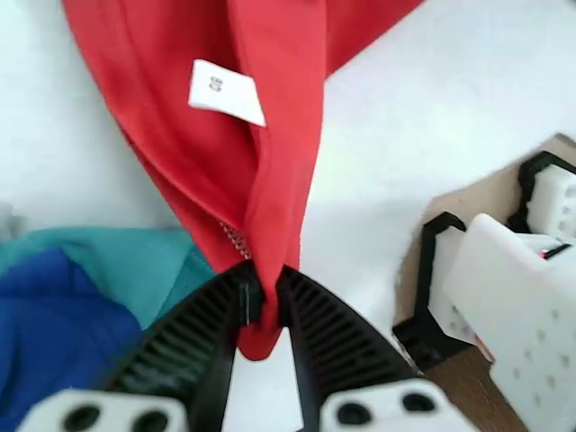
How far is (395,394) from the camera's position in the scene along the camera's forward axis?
7.6cm

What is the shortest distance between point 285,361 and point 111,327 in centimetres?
10.0

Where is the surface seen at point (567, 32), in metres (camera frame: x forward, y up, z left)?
(0.173, 0.078, -0.119)

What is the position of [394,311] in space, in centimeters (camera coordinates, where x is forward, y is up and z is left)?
(22.8, -5.4, -6.0)

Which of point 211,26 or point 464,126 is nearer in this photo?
point 211,26

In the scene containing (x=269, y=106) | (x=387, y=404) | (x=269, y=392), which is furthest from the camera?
(x=269, y=392)

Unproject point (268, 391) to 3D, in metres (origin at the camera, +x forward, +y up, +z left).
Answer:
(0.241, -0.104, 0.011)

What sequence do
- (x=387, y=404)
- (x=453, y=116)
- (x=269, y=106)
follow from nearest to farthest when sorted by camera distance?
(x=387, y=404)
(x=269, y=106)
(x=453, y=116)

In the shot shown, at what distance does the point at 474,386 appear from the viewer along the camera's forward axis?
26.1cm

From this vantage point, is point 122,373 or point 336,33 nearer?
point 122,373

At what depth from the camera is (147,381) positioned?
82 millimetres

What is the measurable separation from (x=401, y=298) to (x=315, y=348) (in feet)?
0.470

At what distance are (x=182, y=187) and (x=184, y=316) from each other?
5.9cm

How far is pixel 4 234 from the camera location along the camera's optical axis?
16.9 cm

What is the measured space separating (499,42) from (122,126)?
6.10 inches

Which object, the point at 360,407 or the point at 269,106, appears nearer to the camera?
the point at 360,407

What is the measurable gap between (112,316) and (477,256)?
16.2 centimetres

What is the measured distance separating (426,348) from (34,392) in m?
0.199

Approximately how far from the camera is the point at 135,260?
178mm

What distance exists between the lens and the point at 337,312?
106mm

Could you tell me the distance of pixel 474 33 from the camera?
168mm

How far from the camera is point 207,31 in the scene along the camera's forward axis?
0.144 metres

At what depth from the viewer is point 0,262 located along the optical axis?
6.44 inches
